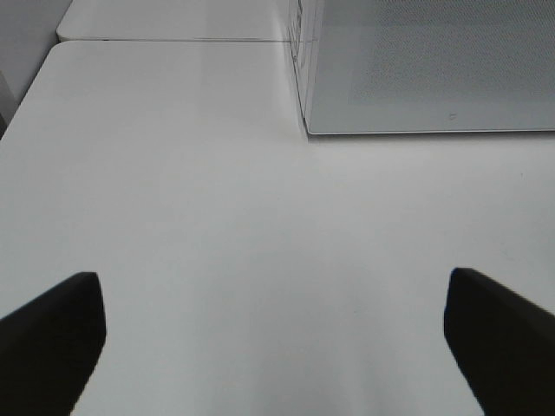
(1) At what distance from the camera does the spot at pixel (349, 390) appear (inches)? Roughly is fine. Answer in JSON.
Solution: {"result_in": 13}
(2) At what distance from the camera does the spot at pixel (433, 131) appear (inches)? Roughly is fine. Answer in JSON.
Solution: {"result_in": 20}
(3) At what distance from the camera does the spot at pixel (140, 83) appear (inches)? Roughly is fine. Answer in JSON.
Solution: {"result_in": 23}
